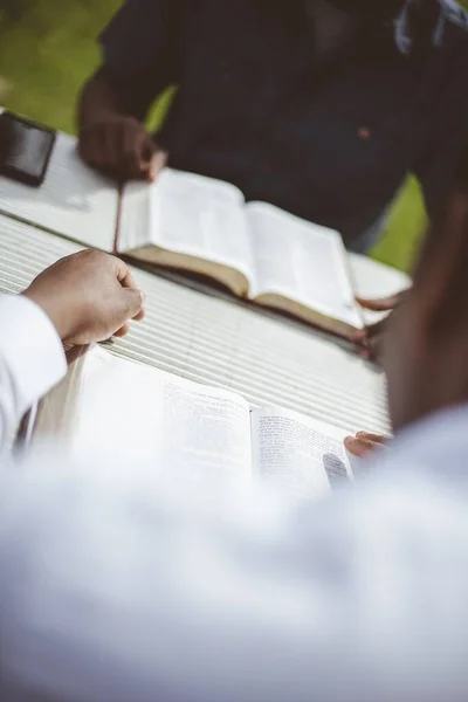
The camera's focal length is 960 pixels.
Whats the length of the open book at 188,426
[centimetres] No need to be exact. Don't use digits. twenty-eight centimetres
